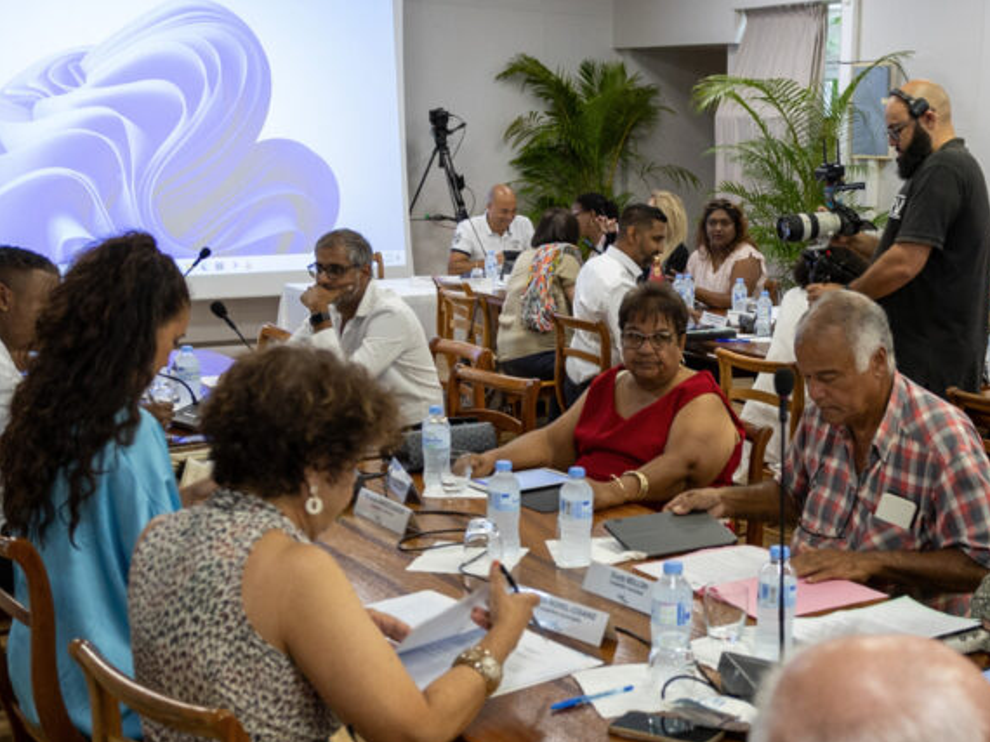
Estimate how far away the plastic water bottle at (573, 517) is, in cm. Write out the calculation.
Edge pixels: (576, 466), (574, 568)
Physical size ≈ 20.7 cm
Apparent size = √((576 - 574)² + (568 - 466)²) = 102 px
Focal length ≈ 1320 px
Distance = focal length · physical size / apparent size = 1320 · 20.7 / 102 = 267.9 cm
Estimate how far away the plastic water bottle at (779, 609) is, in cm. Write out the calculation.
Edge pixels: (779, 544), (773, 660)
Physical size ≈ 19.8 cm
Apparent size = √((779 - 773)² + (660 - 544)²) = 116 px
Distance = focal length · physical size / apparent size = 1320 · 19.8 / 116 = 225.3 cm
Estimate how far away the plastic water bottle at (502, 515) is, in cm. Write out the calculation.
Edge pixels: (504, 459), (508, 570)
Physical size ≈ 23.3 cm
Apparent size = √((508 - 504)² + (570 - 459)²) = 111 px
Distance = focal length · physical size / apparent size = 1320 · 23.3 / 111 = 277.1 cm
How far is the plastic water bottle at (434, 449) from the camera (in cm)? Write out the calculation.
Edge pixels: (434, 404), (438, 486)
Physical size ≈ 20.6 cm
Apparent size = √((438 - 434)² + (486 - 404)²) = 82 px
Distance = focal length · physical size / apparent size = 1320 · 20.6 / 82 = 331.6 cm
